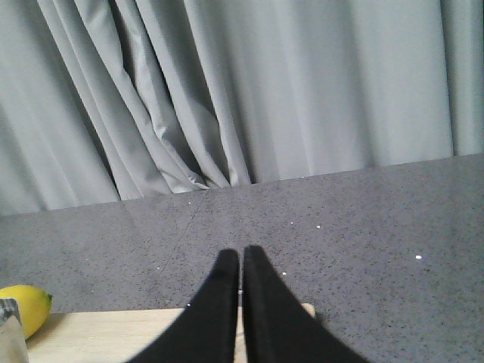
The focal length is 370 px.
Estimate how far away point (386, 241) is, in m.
0.457
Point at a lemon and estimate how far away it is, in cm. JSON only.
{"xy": [34, 302], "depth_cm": 41.5}
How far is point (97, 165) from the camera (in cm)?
76.0
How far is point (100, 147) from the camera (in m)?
0.761
